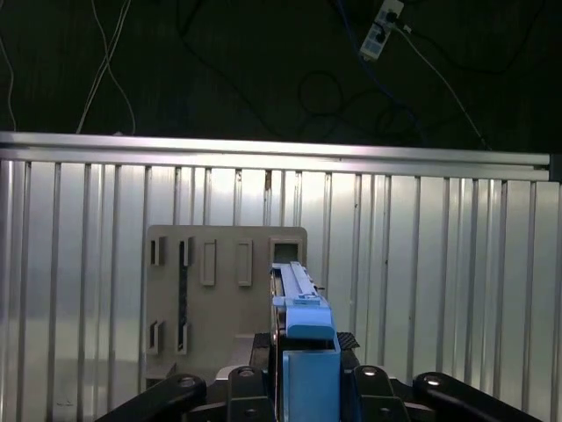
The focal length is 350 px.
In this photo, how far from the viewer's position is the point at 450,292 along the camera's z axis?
46.4 cm

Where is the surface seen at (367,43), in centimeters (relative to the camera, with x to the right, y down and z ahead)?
(33.0, -63.8, 129.0)

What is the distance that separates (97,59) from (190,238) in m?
1.19

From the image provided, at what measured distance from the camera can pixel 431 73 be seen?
51.10 inches

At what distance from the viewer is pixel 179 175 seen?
1.524 feet

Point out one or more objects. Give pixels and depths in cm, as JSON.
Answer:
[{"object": "disk", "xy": [303, 303], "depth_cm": 15.0}]

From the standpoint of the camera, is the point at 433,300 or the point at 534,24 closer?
the point at 433,300

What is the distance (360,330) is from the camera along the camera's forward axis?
462 mm

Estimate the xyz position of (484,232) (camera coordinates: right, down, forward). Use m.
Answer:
(0.277, 0.024, 0.466)

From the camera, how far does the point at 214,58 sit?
1.29 metres

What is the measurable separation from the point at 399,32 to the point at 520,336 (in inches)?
46.85

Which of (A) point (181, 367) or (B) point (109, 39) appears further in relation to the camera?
(B) point (109, 39)

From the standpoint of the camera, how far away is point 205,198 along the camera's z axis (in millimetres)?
463

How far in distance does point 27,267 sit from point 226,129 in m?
0.93

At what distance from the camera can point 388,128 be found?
1.29 m

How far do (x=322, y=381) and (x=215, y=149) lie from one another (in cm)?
37.9

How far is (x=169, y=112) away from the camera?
128.6 centimetres
